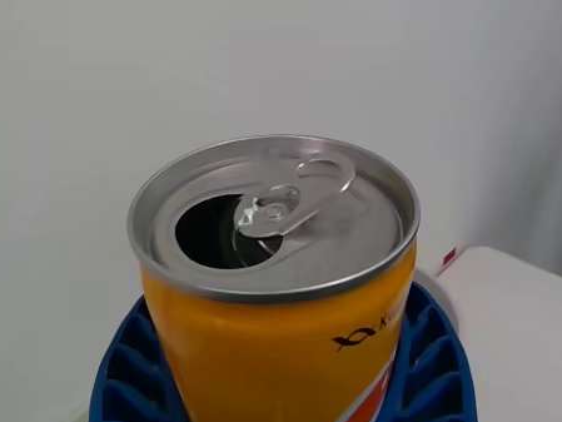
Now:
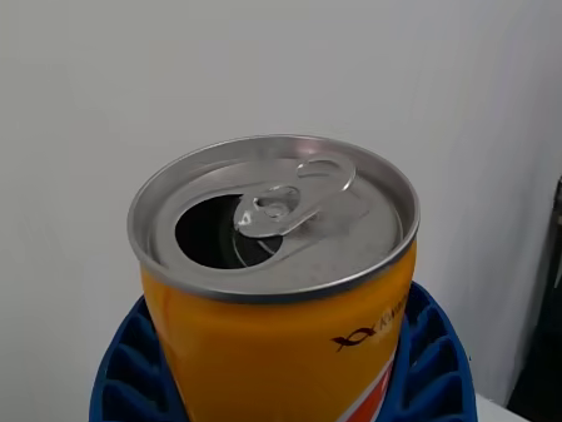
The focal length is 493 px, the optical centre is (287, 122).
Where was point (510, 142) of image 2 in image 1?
[535, 63]
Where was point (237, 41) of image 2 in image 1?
[316, 4]
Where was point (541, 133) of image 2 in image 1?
out of view
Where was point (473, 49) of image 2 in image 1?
out of view
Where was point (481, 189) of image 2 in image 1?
[507, 100]
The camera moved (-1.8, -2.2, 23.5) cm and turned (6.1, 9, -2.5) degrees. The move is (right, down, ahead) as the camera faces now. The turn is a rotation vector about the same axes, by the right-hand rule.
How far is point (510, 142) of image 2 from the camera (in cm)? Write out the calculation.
Match in image 1: (535, 63)
Lens distortion: small
With the camera's turn undone = (535, 63) rotated by (-6.1, -9, 2.5) degrees = (444, 126)
Parallax in x = 444 - 510 = -66 px
Pixels from centre = 444 - 287 = 157 px
Depth = (focal length × move right - pixels from centre × move ahead) / parallax = (493 × (-1.8) - 157 × 23.5) / (-66) = (-887.4 - 3689.5) / (-66) = -4576.9 / (-66) = 69.3 cm
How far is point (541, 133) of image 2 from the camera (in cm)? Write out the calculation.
Match in image 1: out of view, so can't triangulate
Estimated depth ≈ 82.1 cm
